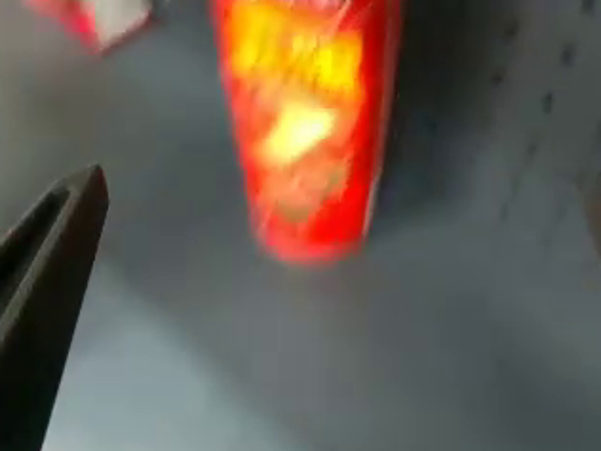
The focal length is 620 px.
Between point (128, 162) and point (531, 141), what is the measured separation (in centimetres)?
23.5

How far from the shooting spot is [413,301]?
13.35 inches

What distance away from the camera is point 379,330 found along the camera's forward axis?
1.078 ft

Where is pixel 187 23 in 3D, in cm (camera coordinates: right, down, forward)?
(-7.9, -14.1, 42.9)

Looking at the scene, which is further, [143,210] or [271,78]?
[143,210]

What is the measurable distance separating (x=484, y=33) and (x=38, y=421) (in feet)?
0.796

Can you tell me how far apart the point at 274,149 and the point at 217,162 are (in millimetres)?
118

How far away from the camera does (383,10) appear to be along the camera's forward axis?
22.0 cm

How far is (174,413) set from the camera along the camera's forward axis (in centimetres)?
30.0

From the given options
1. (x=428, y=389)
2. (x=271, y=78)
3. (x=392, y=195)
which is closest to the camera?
(x=271, y=78)

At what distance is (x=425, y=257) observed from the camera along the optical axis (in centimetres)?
35.7

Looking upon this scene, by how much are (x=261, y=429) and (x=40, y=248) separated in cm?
22.3

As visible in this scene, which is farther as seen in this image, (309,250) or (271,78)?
(309,250)

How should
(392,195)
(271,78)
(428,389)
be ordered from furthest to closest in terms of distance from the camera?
1. (392,195)
2. (428,389)
3. (271,78)

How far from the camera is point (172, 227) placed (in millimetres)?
363

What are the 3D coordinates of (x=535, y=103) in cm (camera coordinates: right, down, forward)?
(10.7, -5.5, 27.9)

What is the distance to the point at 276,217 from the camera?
1.052ft

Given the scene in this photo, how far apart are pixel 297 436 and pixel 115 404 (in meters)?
0.089

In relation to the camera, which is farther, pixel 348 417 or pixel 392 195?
pixel 392 195

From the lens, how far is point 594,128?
26.8 cm

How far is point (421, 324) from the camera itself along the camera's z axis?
13.03 inches

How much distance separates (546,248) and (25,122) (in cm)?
32.3

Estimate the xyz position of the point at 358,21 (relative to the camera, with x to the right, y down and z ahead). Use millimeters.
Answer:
(21, -73, 219)
